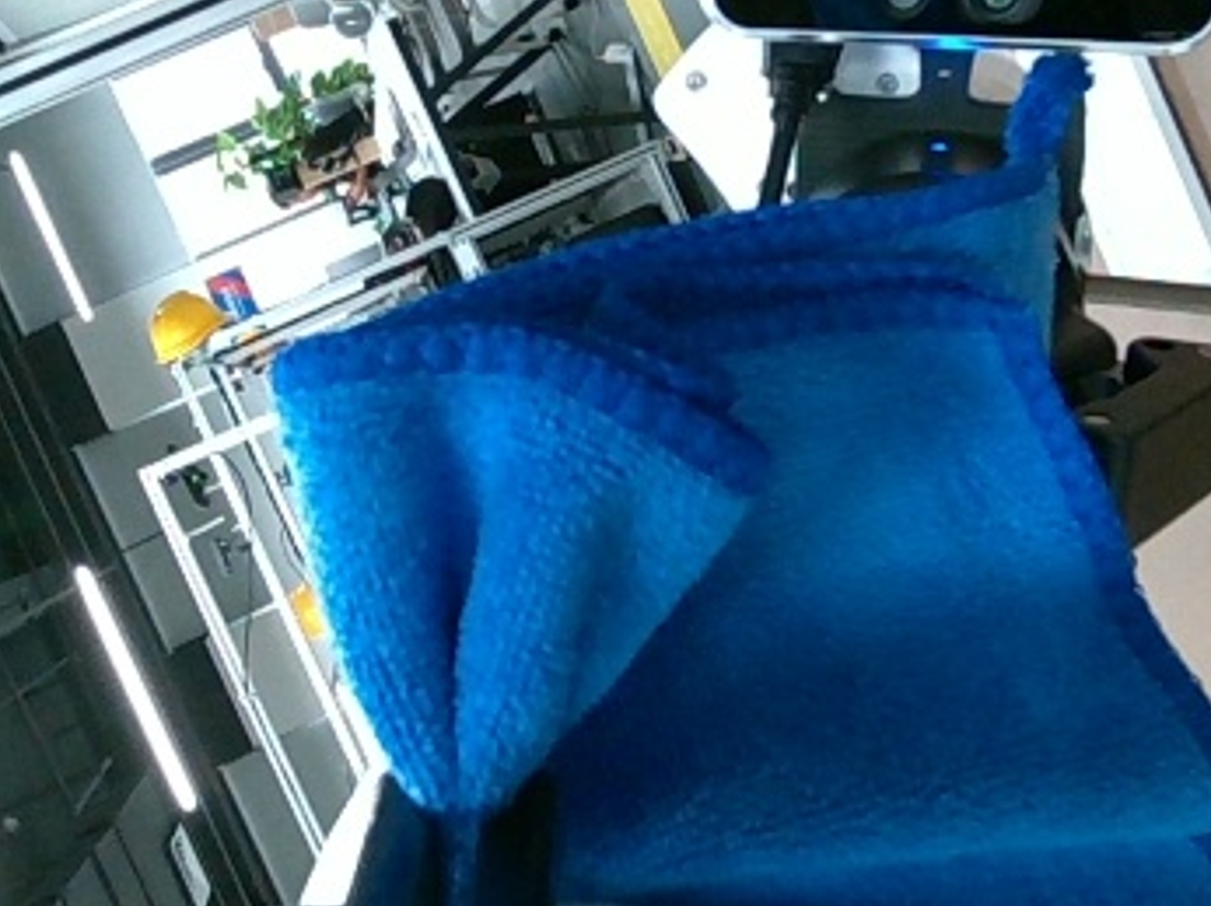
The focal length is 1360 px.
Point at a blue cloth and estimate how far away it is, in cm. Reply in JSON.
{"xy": [712, 519], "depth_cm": 14.6}
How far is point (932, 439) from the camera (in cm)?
16.3
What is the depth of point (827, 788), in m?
0.15
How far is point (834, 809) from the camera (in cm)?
15.0
